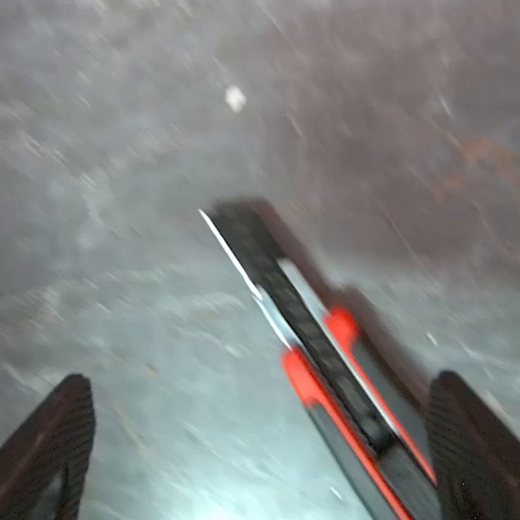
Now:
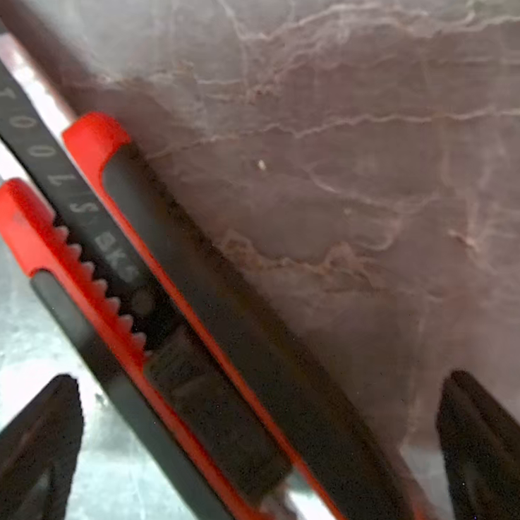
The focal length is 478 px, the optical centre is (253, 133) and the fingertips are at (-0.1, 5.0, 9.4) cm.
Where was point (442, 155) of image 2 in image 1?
out of view
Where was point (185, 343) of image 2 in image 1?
[404, 453]
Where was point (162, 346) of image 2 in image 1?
[385, 454]
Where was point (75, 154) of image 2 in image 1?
[331, 333]
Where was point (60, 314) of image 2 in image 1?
[325, 431]
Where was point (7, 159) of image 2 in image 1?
[291, 334]
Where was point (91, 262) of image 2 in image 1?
[338, 399]
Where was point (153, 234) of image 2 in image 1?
[379, 385]
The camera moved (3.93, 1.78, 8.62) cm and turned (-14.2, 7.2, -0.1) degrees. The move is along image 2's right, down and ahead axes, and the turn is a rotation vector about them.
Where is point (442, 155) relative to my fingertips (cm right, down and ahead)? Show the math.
Same point in image 1: out of view, so can't triangulate
Depth ~ 10.1 cm
Right of the camera = (x - centre x) * depth / focal length = (442 - 253) * 10.1 / 478 = 4.0 cm
Down from the camera = (y - centre y) * depth / focal length = (155 - 133) * 10.1 / 478 = 0.5 cm
From the fingertips = (right, down, depth) - fingertips = (4.0, 0.5, 10.1) - (-0.1, 5.0, 9.4) = (4.1, -4.5, 0.7) cm
If I closed now, would that point be between the fingertips? no
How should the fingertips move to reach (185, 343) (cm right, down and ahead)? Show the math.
Same point in image 1: (404, 453)
Lens distortion: small
Without the rotation = (404, 453) rotated by (14.2, -7.2, 0.1) degrees = (326, 297)
Shift in x = 326 - 185 = 141 px
Pixels from centre = 326 - 253 = 73 px
Depth = (focal length * move right - pixels from centre * move ahead) / shift = (478 * 3.93 - 73 * 8.62) / 141 = (1878.54 - 629.26) / 141 = 1249.28 / 141 = 8.9 cm
Right of the camera ~ -1.3 cm
Down from the camera ~ 3.7 cm
From the fingertips = (right, down, depth) - fingertips = (-1.3, 3.7, 8.9) - (-0.1, 5.0, 9.4) = (-1.2, -1.3, -0.5) cm
If I closed now, would that point be between the fingertips? maybe
